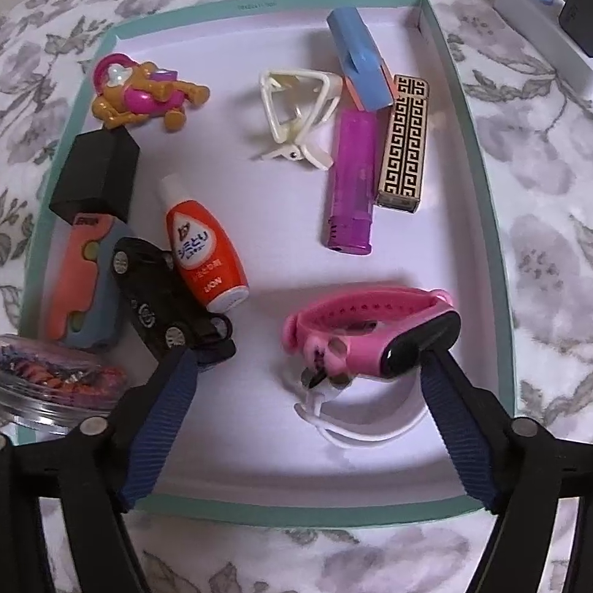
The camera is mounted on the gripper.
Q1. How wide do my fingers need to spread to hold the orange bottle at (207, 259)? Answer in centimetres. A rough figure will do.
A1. Roughly 3 centimetres

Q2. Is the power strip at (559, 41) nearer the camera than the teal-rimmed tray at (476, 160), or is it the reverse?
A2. The teal-rimmed tray

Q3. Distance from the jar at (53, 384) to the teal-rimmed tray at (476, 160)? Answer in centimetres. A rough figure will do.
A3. Roughly 21 centimetres

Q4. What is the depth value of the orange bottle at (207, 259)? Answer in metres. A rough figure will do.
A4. Roughly 0.16 metres

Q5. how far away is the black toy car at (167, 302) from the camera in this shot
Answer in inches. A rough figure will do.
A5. Roughly 6 inches

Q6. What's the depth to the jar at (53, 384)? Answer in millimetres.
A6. Roughly 115 millimetres

